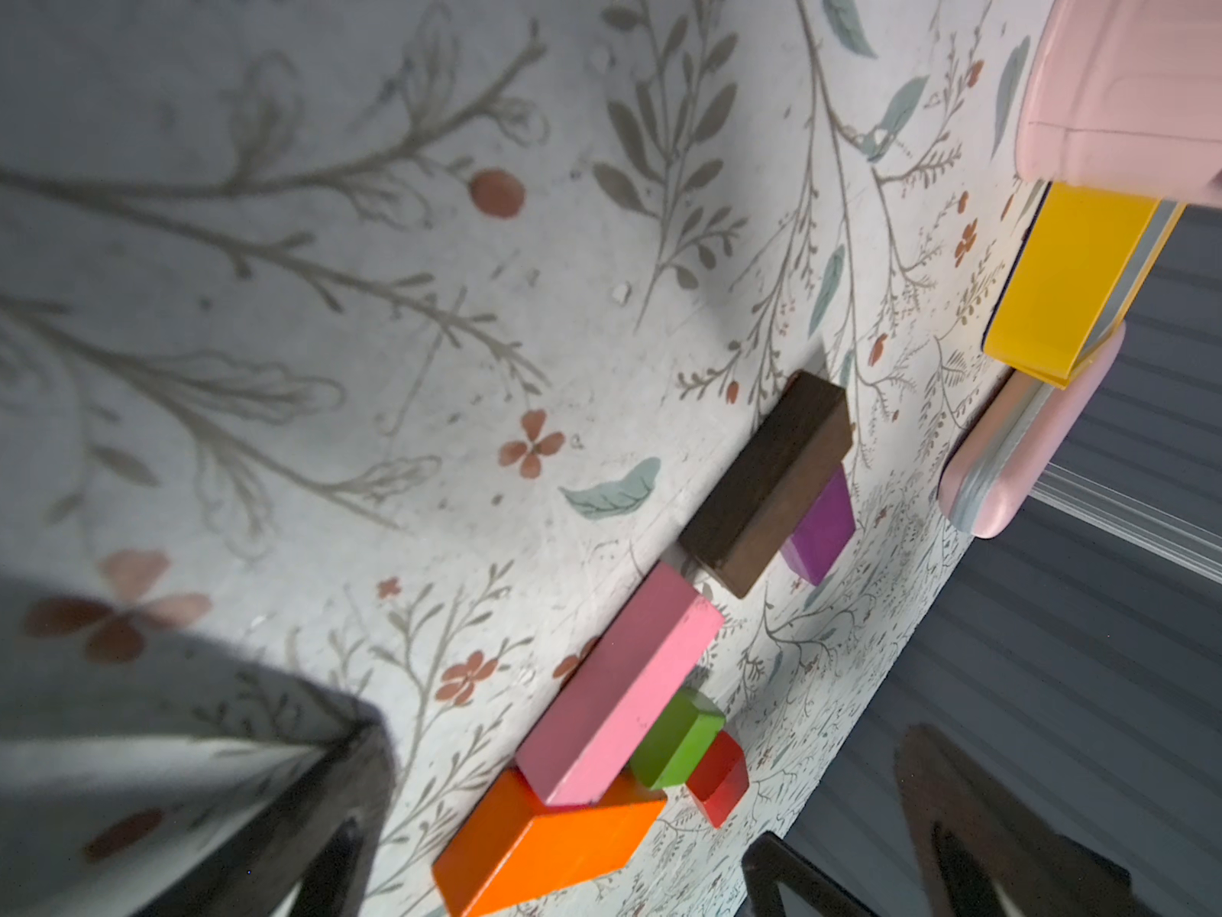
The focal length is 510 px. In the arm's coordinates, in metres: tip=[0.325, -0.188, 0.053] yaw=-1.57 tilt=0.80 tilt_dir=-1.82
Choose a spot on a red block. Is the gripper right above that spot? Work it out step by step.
Red block: pixel (718, 785)
Spot straight below the gripper: (535, 627)
Offset right in the image ≈ 0.063 m
Offset up in the image ≈ -0.154 m
Image right, in the arm's axes = (cos(yaw), sin(yaw)) = (cos(-1.57), sin(-1.57)) = (0.001, -1.000)
Image up, in the arm's axes = (-sin(yaw), cos(yaw)) = (1.000, 0.001)
Move = offset right × image right + offset up × image up = 0.063 × (0.001, -1.000) + (-0.154) × (1.000, 0.001) = (-0.154, -0.063) m
Goal = tip + move = (0.325, -0.188) + (-0.154, -0.063) = (0.171, -0.251) m
Length of the move = √((-0.154)² + (-0.063)²) = 0.166 m
Lined up (within 0.02 m)? 0.166 ≥ 0.02, so no
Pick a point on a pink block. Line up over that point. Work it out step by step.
Pink block: pixel (585, 737)
Spot straight below the gripper: (535, 627)
Offset right in the image ≈ 0.001 m
Offset up in the image ≈ -0.029 m
Image right, in the arm's axes = (cos(yaw), sin(yaw)) = (cos(-1.57), sin(-1.57)) = (0.001, -1.000)
Image up, in the arm's axes = (-sin(yaw), cos(yaw)) = (1.000, 0.001)
Move = offset right × image right + offset up × image up = 0.001 × (0.001, -1.000) + (-0.029) × (1.000, 0.001) = (-0.029, -0.001) m
Goal = tip + move = (0.325, -0.188) + (-0.029, -0.001) = (0.296, -0.189) m
Length of the move = √((-0.029)² + (-0.001)²) = 0.029 m
Already lined up (within 0.02 m)? 0.029 ≥ 0.02, so no
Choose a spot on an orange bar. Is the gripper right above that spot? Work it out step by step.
Orange bar: pixel (524, 848)
Spot straight below the gripper: (535, 627)
Offset right in the image ≈ -0.021 m
Offset up in the image ≈ -0.049 m
Image right, in the arm's axes = (cos(yaw), sin(yaw)) = (cos(-1.57), sin(-1.57)) = (0.001, -1.000)
Image up, in the arm's axes = (-sin(yaw), cos(yaw)) = (1.000, 0.001)
Move = offset right × image right + offset up × image up = -0.021 × (0.001, -1.000) + (-0.049) × (1.000, 0.001) = (-0.049, 0.021) m
Goal = tip + move = (0.325, -0.188) + (-0.049, 0.021) = (0.276, -0.167) m
Length of the move = √((-0.049)² + 0.021²) = 0.053 m
Lined up (within 0.02 m)? 0.053 ≥ 0.02, so no
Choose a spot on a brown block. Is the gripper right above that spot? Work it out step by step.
Brown block: pixel (774, 482)
Spot straight below the gripper: (535, 627)
Offset right in the image ≈ 0.067 m
Offset up in the image ≈ 0.010 m
Image right, in the arm's axes = (cos(yaw), sin(yaw)) = (cos(-1.57), sin(-1.57)) = (0.001, -1.000)
Image up, in the arm's axes = (-sin(yaw), cos(yaw)) = (1.000, 0.001)
Move = offset right × image right + offset up × image up = 0.067 × (0.001, -1.000) + 0.010 × (1.000, 0.001) = (0.010, -0.067) m
Goal = tip + move = (0.325, -0.188) + (0.010, -0.067) = (0.335, -0.255) m
Length of the move = √(0.010² + (-0.067)²) = 0.068 m
Lined up (within 0.02 m)? 0.068 ≥ 0.02, so no
